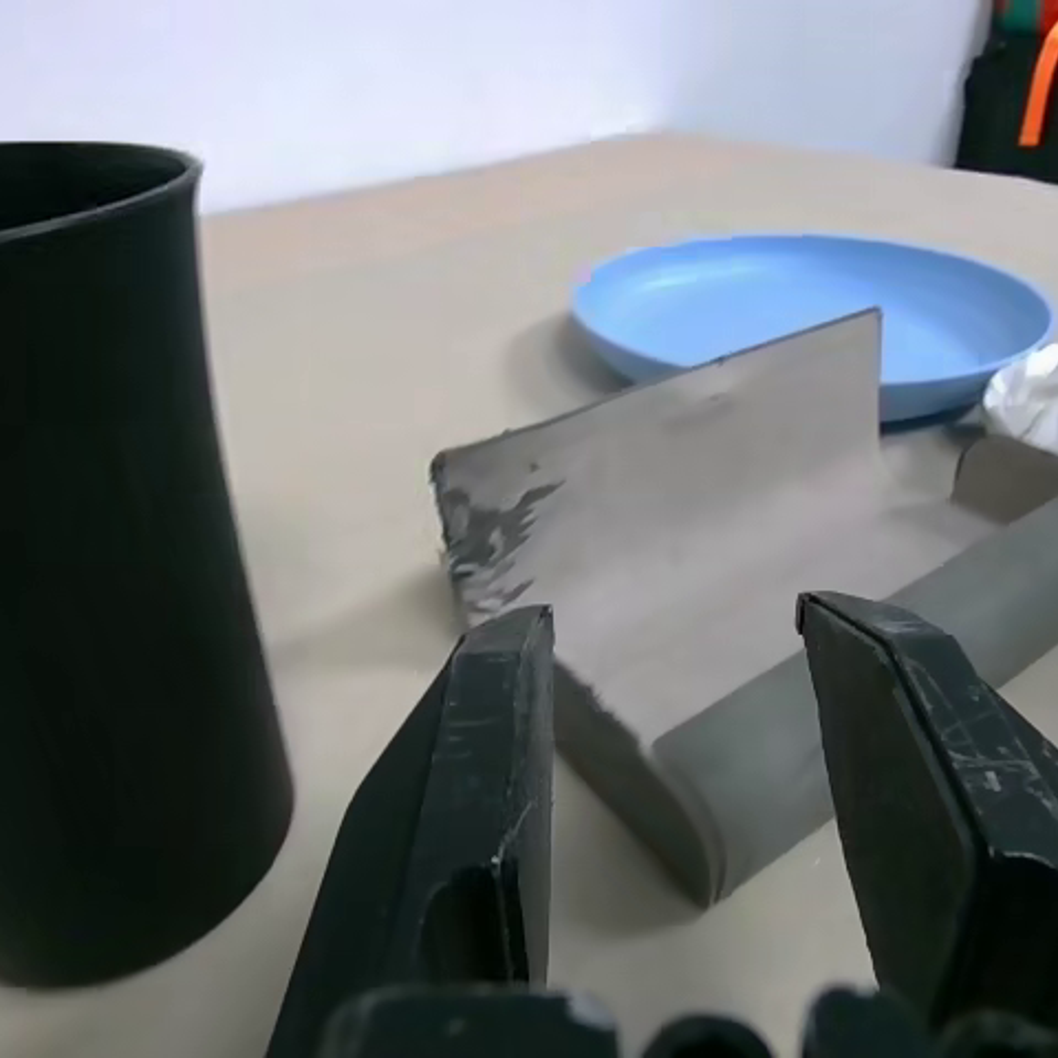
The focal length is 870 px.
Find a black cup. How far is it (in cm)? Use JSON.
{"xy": [122, 583], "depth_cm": 11.2}
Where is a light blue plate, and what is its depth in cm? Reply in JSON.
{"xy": [662, 309], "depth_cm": 39.9}
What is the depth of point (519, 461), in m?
0.18
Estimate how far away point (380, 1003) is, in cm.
6.0
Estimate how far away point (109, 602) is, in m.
0.11
